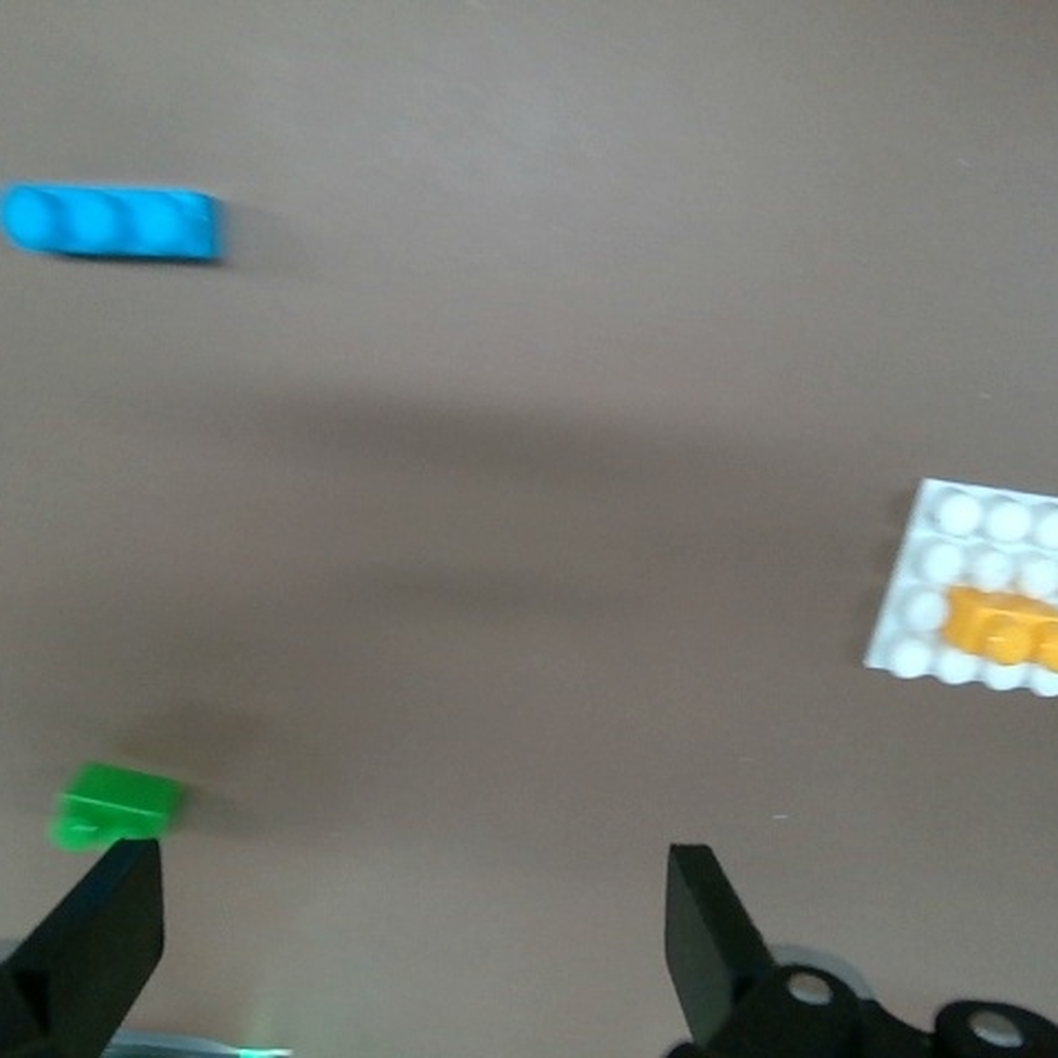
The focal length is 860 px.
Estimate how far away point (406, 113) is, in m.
0.45
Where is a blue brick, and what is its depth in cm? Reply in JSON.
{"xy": [47, 219], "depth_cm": 42.2}
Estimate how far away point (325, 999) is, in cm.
64.6
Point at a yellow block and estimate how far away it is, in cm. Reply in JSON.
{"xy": [1010, 629], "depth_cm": 49.9}
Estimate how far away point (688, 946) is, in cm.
14.4
